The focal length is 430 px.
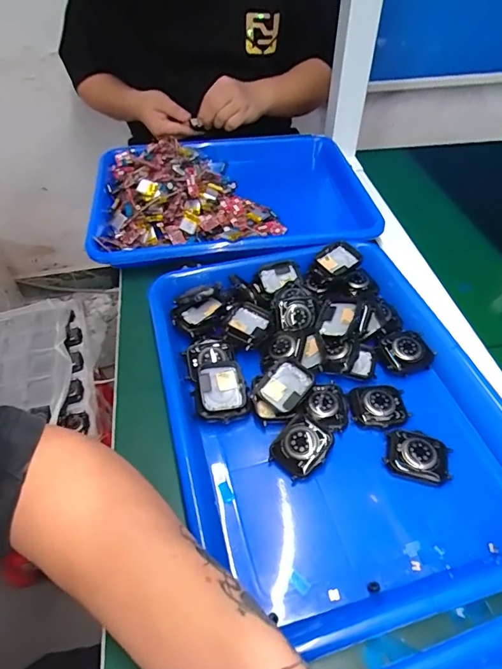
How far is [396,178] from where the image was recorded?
0.70 metres

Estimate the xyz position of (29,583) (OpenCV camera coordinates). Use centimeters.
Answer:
(-47.4, 53.3, 92.6)

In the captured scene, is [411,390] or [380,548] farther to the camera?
[411,390]

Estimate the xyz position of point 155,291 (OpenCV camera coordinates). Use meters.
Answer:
(-0.094, -0.042, 0.425)

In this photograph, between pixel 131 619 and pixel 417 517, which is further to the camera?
pixel 417 517

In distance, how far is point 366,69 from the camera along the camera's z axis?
55.7cm

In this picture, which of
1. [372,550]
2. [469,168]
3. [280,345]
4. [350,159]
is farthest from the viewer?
[469,168]

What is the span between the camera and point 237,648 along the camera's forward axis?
19.0cm

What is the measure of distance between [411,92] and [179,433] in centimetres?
117.3

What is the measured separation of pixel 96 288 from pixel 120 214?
1074mm

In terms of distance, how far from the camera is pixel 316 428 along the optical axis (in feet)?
1.08

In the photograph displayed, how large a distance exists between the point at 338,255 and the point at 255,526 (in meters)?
0.28

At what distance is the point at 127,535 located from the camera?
0.785ft

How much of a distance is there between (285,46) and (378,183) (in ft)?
1.29

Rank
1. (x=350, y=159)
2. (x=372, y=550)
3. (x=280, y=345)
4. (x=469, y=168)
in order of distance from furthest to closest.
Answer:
(x=469, y=168)
(x=350, y=159)
(x=280, y=345)
(x=372, y=550)

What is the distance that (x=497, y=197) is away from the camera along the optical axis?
0.75 meters

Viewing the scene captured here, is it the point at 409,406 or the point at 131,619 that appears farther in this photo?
the point at 409,406

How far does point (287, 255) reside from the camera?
451mm

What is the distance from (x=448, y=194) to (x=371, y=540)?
637 millimetres

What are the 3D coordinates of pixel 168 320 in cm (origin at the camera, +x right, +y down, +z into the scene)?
(-7.8, -1.3, 40.7)

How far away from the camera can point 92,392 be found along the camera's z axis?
0.74m

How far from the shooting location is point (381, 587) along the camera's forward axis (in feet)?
0.89

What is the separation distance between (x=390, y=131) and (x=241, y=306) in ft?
3.39
